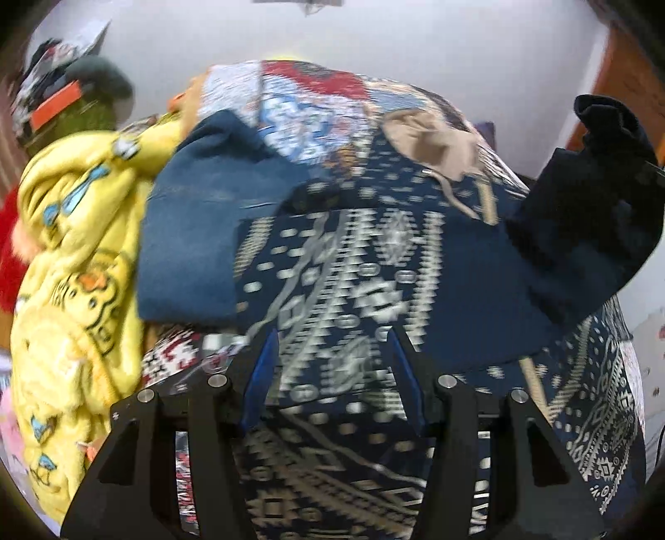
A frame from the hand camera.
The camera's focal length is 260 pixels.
**Question:** For this image, determine the depth of the hoodie at x=353, y=266.
**Answer:** 0.193 metres

**Question:** Could you estimate how far the surface at x=479, y=126 is from the camera?
**Answer:** 1.149 metres

**Question:** Is the surface at x=457, y=252 farther from the camera than the surface at x=314, y=52, or is it the other way around?
**Answer:** the surface at x=314, y=52

**Question:** In terms of distance to the camera, which is greater: the surface at x=400, y=57 or the surface at x=536, y=331?
**Answer:** the surface at x=400, y=57

